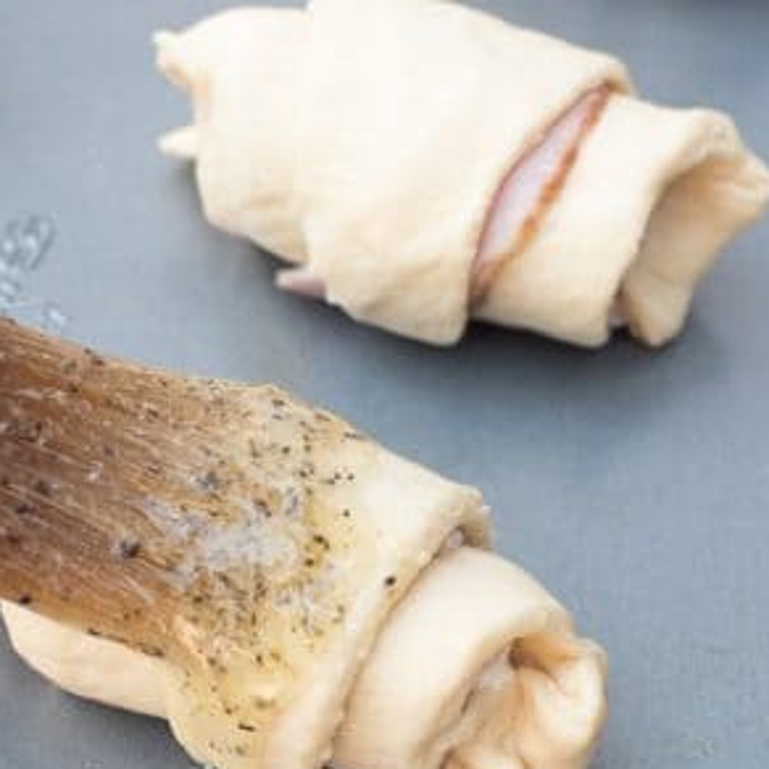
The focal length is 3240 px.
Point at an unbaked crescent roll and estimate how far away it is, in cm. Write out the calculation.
Position in the image: (414, 688)
Endpoints: (14, 646), (604, 704)
Span in the image = √((604 - 14)² + (704 - 646)²) = 593 px
Real span ≈ 7.7 cm
Distance from the camera = focal length × real span / span in the image = 3240 × 7.7 / 593 = 42.1 cm
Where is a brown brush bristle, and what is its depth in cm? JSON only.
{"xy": [138, 509], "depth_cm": 40.9}
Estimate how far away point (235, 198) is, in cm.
47.4
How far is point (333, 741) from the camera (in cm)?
42.0
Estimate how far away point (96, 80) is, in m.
0.51
